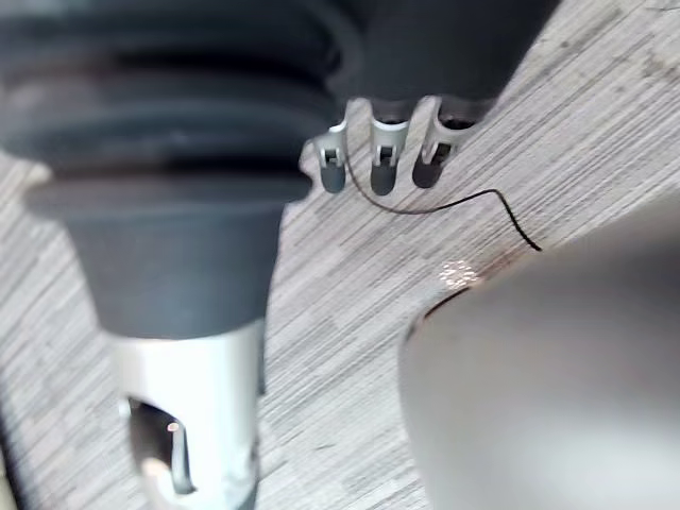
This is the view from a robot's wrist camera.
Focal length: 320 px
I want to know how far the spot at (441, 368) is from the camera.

15.7 cm

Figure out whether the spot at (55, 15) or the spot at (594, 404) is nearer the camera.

The spot at (55, 15)

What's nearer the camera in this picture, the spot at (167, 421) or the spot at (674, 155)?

The spot at (167, 421)

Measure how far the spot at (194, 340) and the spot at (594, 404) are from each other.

12.1 cm

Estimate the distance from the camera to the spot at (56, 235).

95.3 cm

